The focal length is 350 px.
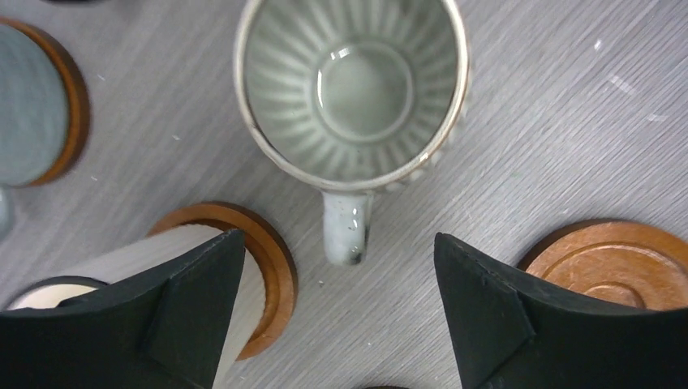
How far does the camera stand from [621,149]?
0.192 m

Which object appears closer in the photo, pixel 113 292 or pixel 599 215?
pixel 113 292

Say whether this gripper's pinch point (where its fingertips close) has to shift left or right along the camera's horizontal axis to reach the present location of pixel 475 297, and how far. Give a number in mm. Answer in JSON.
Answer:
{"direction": "right", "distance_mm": 41}

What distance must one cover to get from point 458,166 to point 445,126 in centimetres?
9.2

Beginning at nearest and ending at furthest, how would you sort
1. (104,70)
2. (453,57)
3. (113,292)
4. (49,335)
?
(49,335)
(113,292)
(453,57)
(104,70)

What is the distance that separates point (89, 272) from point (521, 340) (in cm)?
15.1

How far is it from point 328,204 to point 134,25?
18.4cm

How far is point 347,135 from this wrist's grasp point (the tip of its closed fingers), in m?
0.072

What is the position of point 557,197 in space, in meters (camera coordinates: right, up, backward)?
(0.124, 0.000, -0.201)

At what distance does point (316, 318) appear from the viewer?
0.768 feet

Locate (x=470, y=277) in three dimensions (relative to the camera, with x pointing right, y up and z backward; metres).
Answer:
(0.039, -0.025, -0.107)

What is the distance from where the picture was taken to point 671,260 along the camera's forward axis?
187mm

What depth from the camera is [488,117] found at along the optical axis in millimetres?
199

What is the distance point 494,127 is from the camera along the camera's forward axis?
19.9cm

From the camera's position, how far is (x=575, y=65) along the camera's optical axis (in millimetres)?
188

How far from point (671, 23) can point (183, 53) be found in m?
0.271

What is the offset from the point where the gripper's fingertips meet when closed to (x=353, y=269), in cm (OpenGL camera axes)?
(0.9, -2.9, -7.5)

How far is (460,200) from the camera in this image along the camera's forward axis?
20.8cm

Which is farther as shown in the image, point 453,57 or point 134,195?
point 134,195

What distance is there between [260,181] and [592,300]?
185 millimetres

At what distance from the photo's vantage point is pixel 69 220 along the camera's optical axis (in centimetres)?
24.7

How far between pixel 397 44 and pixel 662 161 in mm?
159

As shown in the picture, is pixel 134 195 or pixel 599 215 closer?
pixel 599 215

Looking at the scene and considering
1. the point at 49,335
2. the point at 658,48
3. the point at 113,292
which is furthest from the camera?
the point at 658,48

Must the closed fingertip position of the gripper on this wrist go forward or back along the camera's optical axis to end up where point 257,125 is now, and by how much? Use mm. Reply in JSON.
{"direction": "back", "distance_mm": 18}

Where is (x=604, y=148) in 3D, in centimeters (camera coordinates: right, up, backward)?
(14.6, 2.7, -19.3)

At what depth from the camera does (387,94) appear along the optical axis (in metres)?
0.195
